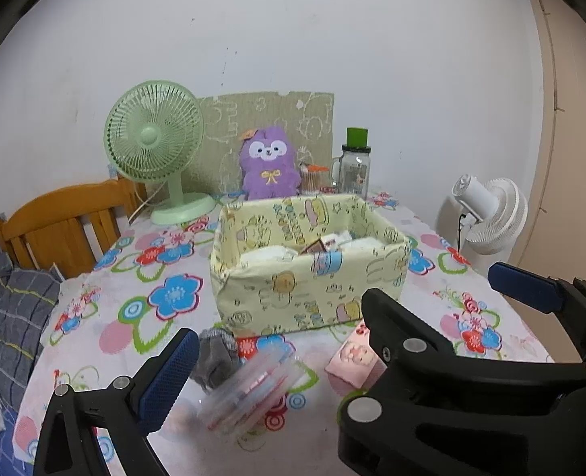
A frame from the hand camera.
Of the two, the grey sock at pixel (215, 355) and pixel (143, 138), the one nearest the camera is the grey sock at pixel (215, 355).
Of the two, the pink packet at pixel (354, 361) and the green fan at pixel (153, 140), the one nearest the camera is the pink packet.
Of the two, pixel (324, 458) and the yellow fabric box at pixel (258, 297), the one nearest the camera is pixel (324, 458).
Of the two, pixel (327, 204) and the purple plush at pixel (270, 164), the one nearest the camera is pixel (327, 204).
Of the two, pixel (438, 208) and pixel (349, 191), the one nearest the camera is pixel (349, 191).
